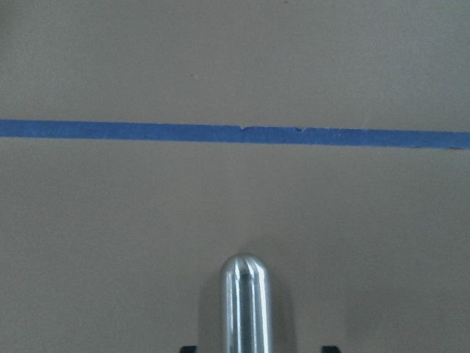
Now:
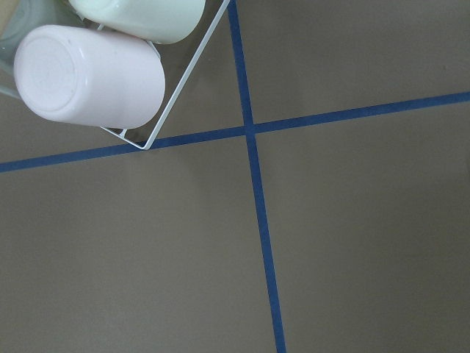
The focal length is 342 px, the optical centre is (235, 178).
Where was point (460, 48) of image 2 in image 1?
[225, 52]
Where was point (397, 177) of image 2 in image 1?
[64, 264]
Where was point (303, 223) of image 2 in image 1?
out of view
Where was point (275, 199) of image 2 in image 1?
out of view
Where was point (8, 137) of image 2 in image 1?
out of view
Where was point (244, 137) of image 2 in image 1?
out of view
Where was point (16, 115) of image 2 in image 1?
out of view
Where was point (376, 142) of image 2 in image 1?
[41, 189]
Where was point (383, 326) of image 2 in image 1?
out of view
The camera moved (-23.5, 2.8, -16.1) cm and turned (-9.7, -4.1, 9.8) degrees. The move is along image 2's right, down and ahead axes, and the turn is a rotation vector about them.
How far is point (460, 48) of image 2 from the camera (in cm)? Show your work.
Same point in image 1: (225, 52)
Lens distortion: small
With the camera's turn undone = (225, 52) rotated by (9.7, 4.1, -9.8) degrees = (221, -16)
Shift in x = 221 - 460 = -239 px
Pixels from centre = 221 - 235 = -14 px
Depth = (focal length · move right - pixels from centre · move ahead) / shift = (342 · (-23.5) - (-14) · (-16.1)) / (-239) = (-8037 - 225.4) / (-239) = -8262.4 / (-239) = 34.6 cm
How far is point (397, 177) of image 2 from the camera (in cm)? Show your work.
Same point in image 1: (64, 264)
Lens distortion: small
With the camera's turn undone = (64, 264) rotated by (9.7, 4.1, -9.8) degrees = (110, 227)
Shift in x = 110 - 397 = -287 px
Pixels from centre = 110 - 235 = -125 px
Depth = (focal length · move right - pixels from centre · move ahead) / shift = (342 · (-23.5) - (-125) · (-16.1)) / (-287) = (-8037 - 2012.5) / (-287) = -10049.5 / (-287) = 35.0 cm
